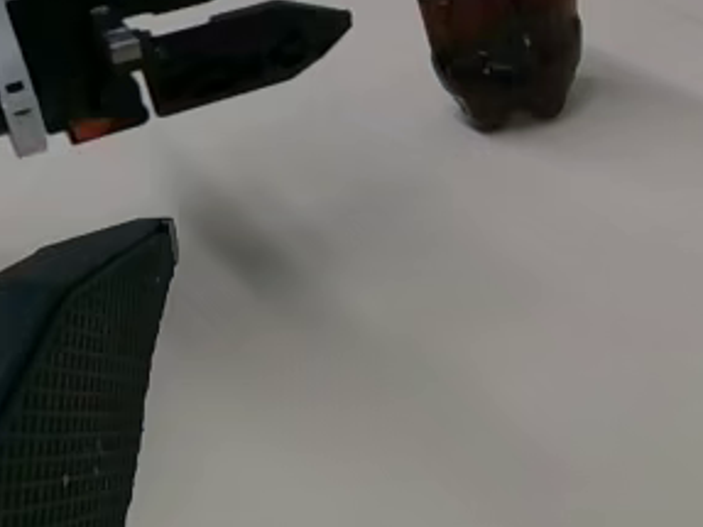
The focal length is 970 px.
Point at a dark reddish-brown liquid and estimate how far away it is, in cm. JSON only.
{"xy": [503, 33], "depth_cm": 39.4}
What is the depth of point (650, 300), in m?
0.32
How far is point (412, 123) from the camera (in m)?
0.45
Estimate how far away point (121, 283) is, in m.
0.09
